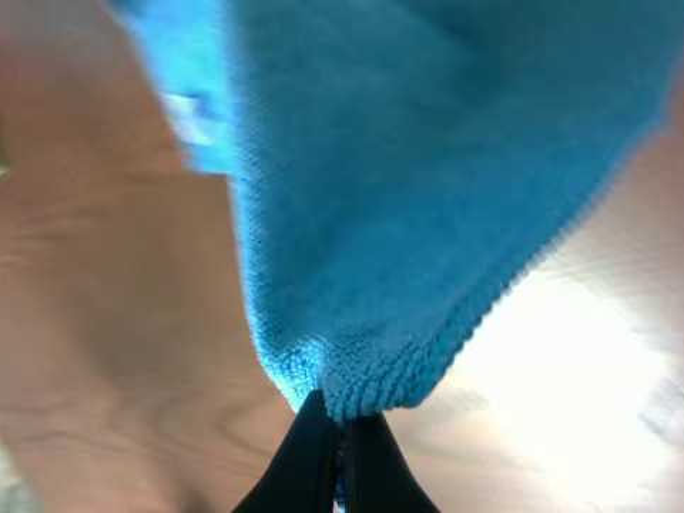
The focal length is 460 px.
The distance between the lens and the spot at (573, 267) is 21.0 cm.
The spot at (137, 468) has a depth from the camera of 55.4 cm.
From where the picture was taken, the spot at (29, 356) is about 59.4 cm away.
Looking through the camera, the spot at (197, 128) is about 29.0 cm away.
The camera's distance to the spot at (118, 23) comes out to 29.3 cm.
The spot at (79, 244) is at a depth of 42.3 cm.
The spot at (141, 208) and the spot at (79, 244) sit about 11.5 cm from each other.
